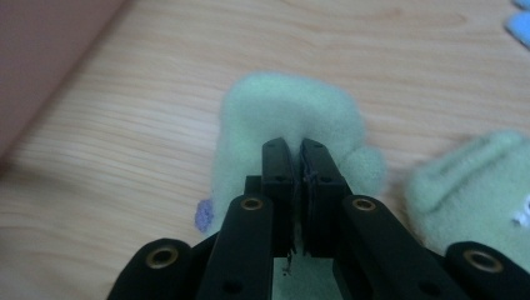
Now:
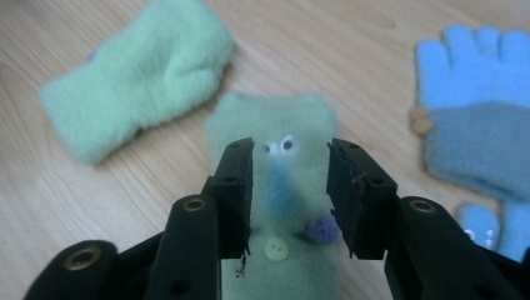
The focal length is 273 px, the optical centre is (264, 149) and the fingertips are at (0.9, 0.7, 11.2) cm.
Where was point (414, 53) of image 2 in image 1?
[509, 33]
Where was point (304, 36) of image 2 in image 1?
[397, 73]
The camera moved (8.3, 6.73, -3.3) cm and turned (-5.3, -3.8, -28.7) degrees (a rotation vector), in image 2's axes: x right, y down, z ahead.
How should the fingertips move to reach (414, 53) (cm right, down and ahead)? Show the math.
Match in image 1: (509, 33)
Lens distortion: small
Corrected for the turn = (509, 33) rotated by (5.3, 3.8, 28.7) degrees = (585, 146)
Shift in x = 585 - 414 = 171 px
Pixels from centre = 585 - 264 = 321 px
Depth = (focal length * move right - pixels from centre * move ahead) / shift = (273 * 8.3 - 321 * (-3.3)) / 171 = (2265.9 - (-1059.3)) / 171 = 3325.2 / 171 = 19.4 cm
Right of the camera: about 10.7 cm
Down from the camera: about -7.0 cm
From the fingertips = (right, down, depth) - fingertips = (10.7, -7.0, 19.4) - (0.9, 0.7, 11.2) = (9.8, -7.7, 8.2) cm
Between the fingers? no
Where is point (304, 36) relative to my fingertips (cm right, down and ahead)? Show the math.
Match in image 1: (397, 73)
Lens distortion: small
Corrected for the turn = (397, 73) rotated by (5.3, 3.8, 28.7) degrees = (450, 126)
Shift in x = 450 - 304 = 146 px
Pixels from centre = 450 - 264 = 186 px
Depth = (focal length * move right - pixels from centre * move ahead) / shift = (273 * 8.3 - 186 * (-3.3)) / 146 = (2265.9 - (-613.8)) / 146 = 2879.7 / 146 = 19.7 cm
Right of the camera = (x - centre x) * depth / focal length = (304 - 264) * 19.7 / 273 = 2.9 cm
Down from the camera = (y - centre y) * depth / focal length = (36 - 149) * 19.7 / 273 = -8.2 cm
From the fingertips = (right, down, depth) - fingertips = (2.9, -8.2, 19.7) - (0.9, 0.7, 11.2) = (2.0, -8.9, 8.5) cm
Between the fingers? no
